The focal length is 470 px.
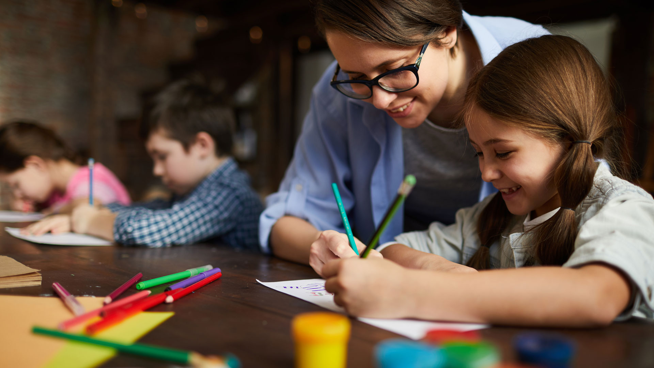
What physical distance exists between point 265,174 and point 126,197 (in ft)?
10.6

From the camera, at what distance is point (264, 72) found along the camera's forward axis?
5.45 m

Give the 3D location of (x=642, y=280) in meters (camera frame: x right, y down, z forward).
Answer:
(0.41, 0.13, 0.62)

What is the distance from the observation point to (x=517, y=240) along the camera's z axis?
2.95 feet

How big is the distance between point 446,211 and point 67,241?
3.51 ft

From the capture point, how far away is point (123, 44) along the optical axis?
597 centimetres

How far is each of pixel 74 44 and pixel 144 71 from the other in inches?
33.3

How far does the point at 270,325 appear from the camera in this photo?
624 mm

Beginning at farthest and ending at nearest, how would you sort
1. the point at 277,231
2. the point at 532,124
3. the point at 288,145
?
the point at 288,145, the point at 277,231, the point at 532,124

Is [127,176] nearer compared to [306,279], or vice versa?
[306,279]

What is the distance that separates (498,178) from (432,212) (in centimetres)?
44

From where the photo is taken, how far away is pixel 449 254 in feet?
3.43

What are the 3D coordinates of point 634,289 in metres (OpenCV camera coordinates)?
(0.41, 0.14, 0.63)

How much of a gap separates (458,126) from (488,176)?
10.9 inches

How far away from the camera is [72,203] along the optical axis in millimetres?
1902

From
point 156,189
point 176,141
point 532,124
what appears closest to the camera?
point 532,124

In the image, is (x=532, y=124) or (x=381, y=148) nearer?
(x=532, y=124)

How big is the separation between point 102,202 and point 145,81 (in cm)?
450

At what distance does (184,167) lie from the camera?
178 centimetres

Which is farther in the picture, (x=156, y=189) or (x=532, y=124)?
(x=156, y=189)

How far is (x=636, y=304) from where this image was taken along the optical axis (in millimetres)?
641

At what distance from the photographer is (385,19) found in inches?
36.4

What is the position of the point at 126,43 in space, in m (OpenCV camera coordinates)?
(-2.57, -1.80, 6.01)
